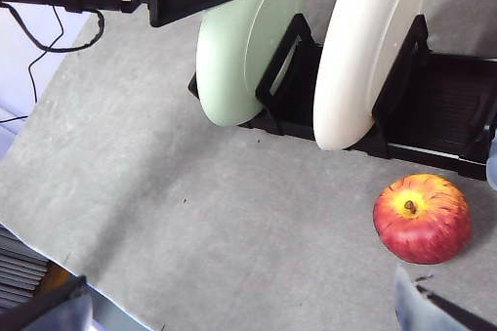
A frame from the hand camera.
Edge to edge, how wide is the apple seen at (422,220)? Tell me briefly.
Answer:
About 7.3 cm.
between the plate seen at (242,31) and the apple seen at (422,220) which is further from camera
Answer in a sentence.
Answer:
The plate is further.
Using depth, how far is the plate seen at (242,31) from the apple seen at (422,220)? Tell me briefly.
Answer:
roughly 22.9 cm
